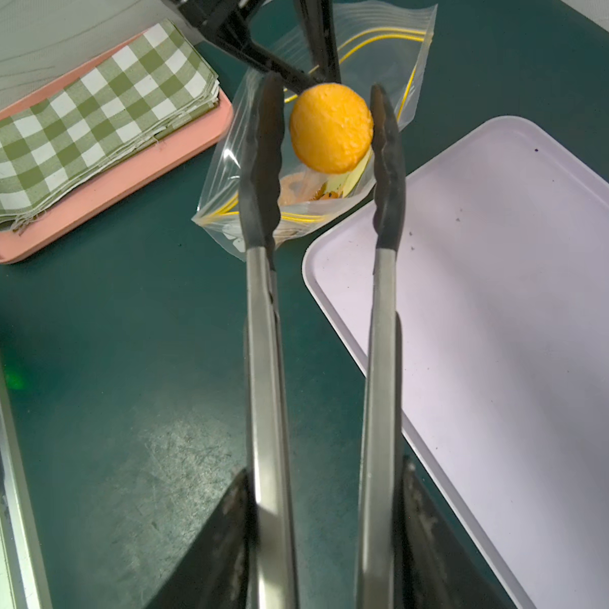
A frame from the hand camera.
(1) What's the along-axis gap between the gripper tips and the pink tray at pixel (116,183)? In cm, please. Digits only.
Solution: 33.9
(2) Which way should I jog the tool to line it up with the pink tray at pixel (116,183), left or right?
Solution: left
